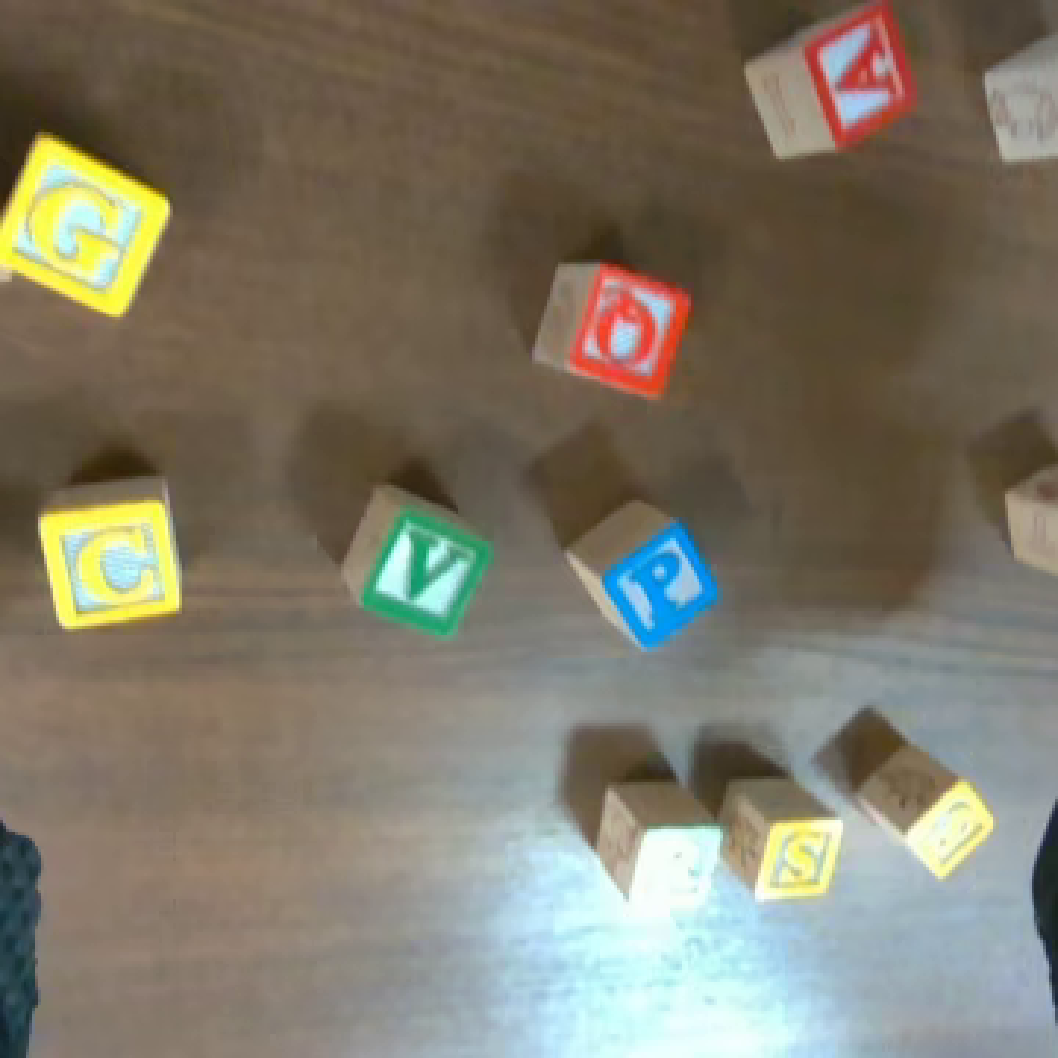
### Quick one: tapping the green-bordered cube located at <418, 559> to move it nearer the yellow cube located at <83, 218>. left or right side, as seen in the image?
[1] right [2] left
1

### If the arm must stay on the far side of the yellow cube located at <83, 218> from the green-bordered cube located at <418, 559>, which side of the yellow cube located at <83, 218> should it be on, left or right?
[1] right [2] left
2

